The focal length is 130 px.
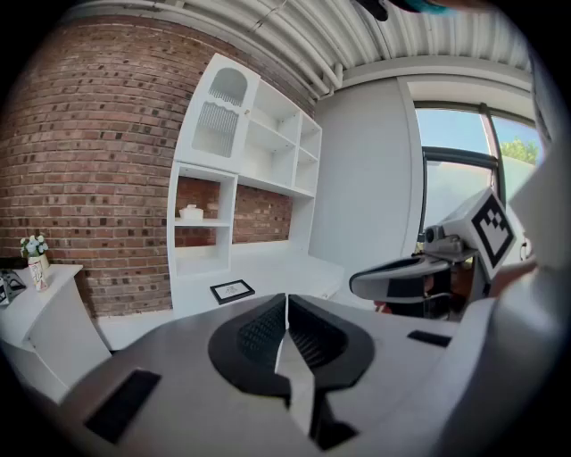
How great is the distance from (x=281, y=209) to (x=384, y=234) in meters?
1.06

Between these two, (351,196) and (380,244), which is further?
(351,196)

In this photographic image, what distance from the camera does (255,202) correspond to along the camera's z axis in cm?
109.3

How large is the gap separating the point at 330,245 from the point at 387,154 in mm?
1170

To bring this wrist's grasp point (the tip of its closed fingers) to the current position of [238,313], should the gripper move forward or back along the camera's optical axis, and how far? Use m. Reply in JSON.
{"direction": "back", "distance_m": 0.043}

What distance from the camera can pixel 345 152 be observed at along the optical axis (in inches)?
53.35

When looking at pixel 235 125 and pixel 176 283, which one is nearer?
pixel 176 283

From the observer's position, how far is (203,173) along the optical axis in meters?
0.56

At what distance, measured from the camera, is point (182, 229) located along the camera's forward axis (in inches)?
28.79

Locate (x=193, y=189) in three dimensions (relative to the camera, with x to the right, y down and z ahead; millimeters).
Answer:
(-579, -240, 740)

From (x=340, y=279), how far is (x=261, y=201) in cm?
87.4

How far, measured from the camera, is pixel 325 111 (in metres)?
1.46

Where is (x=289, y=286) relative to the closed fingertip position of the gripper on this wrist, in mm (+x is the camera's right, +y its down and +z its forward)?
(14, 235, 512)

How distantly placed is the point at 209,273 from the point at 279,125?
1.21 meters

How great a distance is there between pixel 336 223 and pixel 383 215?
1.639 ft

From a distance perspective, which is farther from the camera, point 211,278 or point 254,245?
point 254,245

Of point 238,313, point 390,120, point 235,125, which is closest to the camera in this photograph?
point 238,313

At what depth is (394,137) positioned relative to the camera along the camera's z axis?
1.01m

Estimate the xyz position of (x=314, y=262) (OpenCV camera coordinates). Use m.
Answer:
(0.230, 0.274, 1.013)

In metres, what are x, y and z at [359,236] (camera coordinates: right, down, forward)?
(0.789, 0.099, 1.325)

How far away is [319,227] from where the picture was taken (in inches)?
63.11

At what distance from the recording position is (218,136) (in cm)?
50.8

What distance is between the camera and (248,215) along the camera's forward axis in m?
1.07

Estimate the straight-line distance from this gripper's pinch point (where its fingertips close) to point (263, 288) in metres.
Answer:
0.52

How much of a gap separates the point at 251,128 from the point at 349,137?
1.23 metres

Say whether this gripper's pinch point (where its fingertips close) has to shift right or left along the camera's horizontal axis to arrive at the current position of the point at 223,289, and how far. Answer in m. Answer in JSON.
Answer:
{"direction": "left", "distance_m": 0.256}

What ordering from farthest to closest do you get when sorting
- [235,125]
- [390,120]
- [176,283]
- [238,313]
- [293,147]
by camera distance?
[390,120] → [293,147] → [235,125] → [176,283] → [238,313]
